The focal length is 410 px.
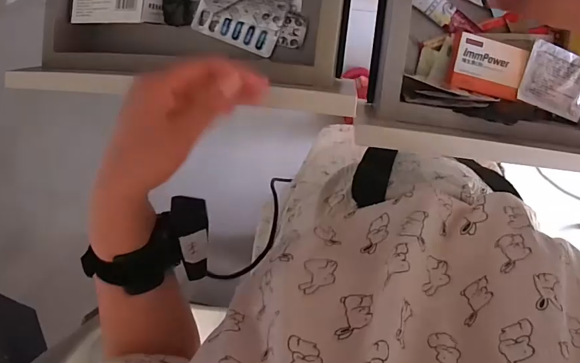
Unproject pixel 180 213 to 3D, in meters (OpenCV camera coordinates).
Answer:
(-0.086, 0.025, 0.312)

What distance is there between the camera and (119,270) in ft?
0.942

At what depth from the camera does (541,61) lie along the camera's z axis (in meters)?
0.351

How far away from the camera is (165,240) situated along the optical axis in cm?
30.3

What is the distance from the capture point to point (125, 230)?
27.2 centimetres

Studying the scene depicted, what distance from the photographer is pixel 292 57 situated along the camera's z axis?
43.3 cm

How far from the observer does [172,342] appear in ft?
1.011

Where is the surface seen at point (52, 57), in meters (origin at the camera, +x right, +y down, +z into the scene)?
(-0.270, -0.130, 0.385)

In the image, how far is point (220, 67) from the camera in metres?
0.257

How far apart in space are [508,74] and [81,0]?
1.561 ft

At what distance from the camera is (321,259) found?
0.264 m

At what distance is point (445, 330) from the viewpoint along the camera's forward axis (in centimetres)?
20.8

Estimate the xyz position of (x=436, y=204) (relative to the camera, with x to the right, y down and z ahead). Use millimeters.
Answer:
(101, 17, 272)
